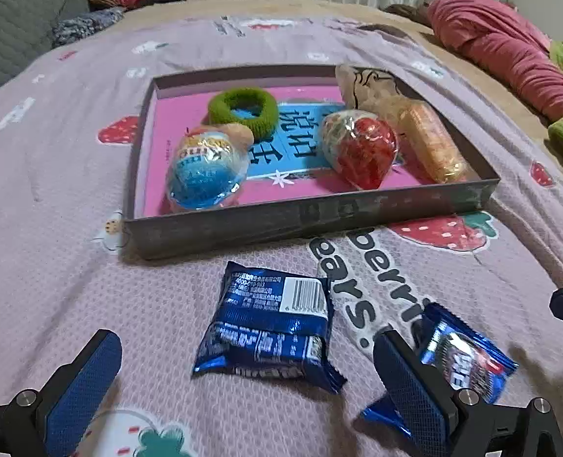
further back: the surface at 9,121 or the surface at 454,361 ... The surface at 9,121.
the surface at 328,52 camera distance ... 434 mm.
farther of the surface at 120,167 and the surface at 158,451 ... The surface at 120,167.
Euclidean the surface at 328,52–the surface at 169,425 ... 517 mm.
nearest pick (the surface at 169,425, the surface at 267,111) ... The surface at 169,425.
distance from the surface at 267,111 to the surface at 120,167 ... 141 mm.
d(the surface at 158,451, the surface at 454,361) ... 144 mm.
